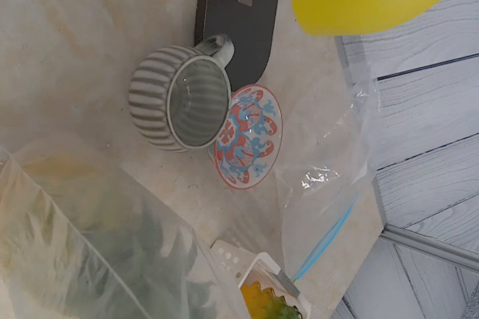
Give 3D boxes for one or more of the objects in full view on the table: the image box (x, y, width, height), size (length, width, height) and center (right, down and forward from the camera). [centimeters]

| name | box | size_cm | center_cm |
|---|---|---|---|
| striped ceramic mug | [128, 35, 106, 116] | [10.3, 9.9, 7.4] | [-6.8, -6.7, 39.4] |

